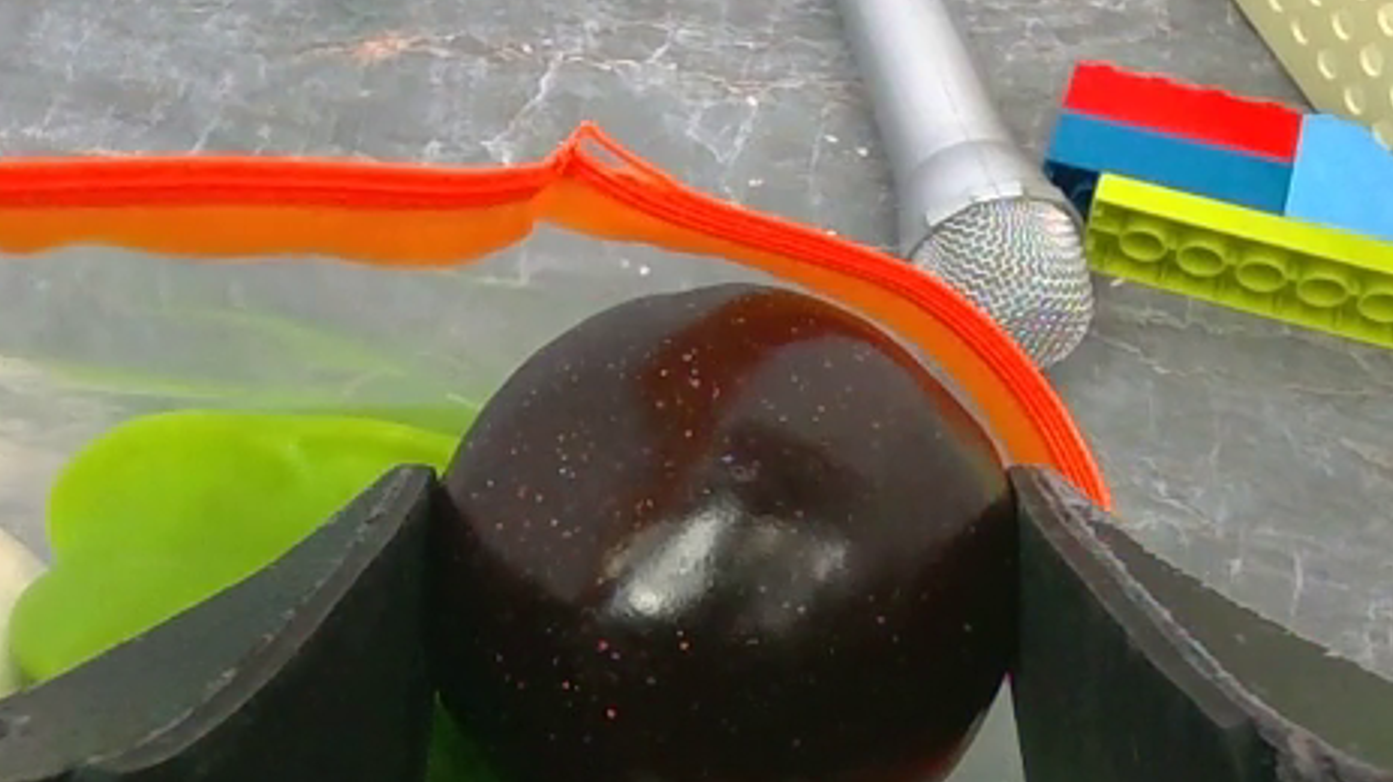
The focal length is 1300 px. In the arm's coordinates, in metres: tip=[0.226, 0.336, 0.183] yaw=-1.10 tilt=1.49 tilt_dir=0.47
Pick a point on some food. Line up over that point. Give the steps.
Food: at (726, 506)
Spot straight below the gripper: (728, 493)
Error right in the image ≈ 0.001 m
Error up in the image ≈ -0.015 m
Image right, in the arm's axes = (cos(yaw), sin(yaw)) = (cos(-1.10), sin(-1.10)) = (0.454, -0.891)
Image up, in the arm's axes = (-sin(yaw), cos(yaw)) = (0.891, 0.454)
Move = error right × image right + error up × image up = 0.001 × (0.454, -0.891) + (-0.015) × (0.891, 0.454) = (-0.013, -0.008) m
Target = tip + move = (0.226, 0.336) + (-0.013, -0.008) = (0.213, 0.328) m
Distance to move = √((-0.013)² + (-0.008)²) = 0.015 m
Lined up to begin with (within 0.02 m)? 0.015 < 0.02, so yes
